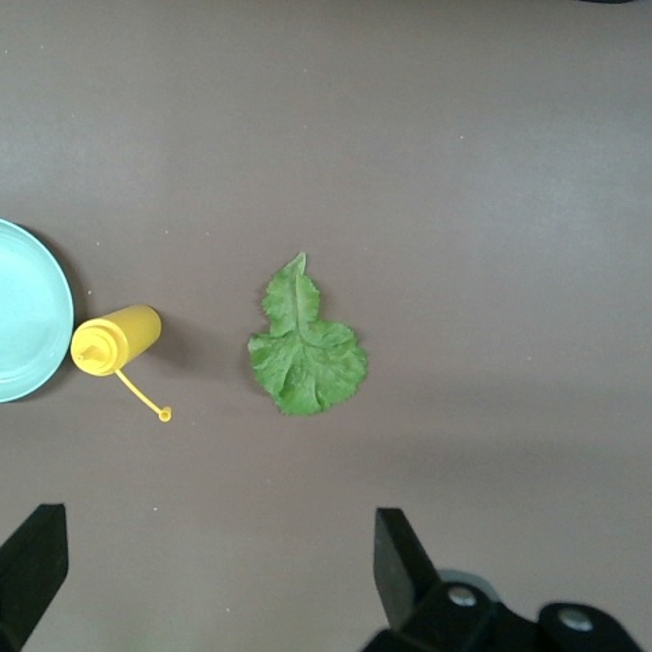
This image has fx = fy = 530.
(1) From the camera's view, is it false that the green lettuce leaf is to the right of the gripper?
Solution: no
(2) To back off from the yellow squeeze bottle near (107,340), should the gripper head left or right in the camera's view?
Solution: right
(3) If this photo were mirrored left-to-right, would the green lettuce leaf then appear to the right of the yellow squeeze bottle near (107,340)?
Solution: no
